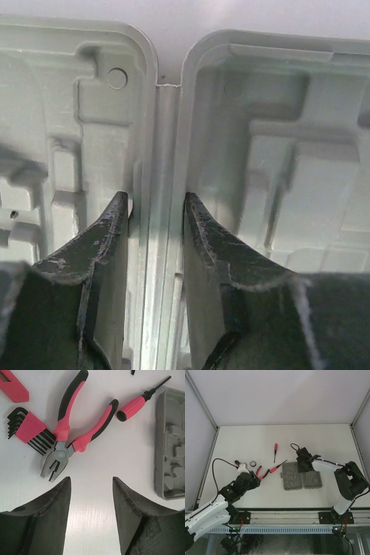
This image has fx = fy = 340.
The camera sees the ridge @ column 161, row 126 at a depth of 5 in.
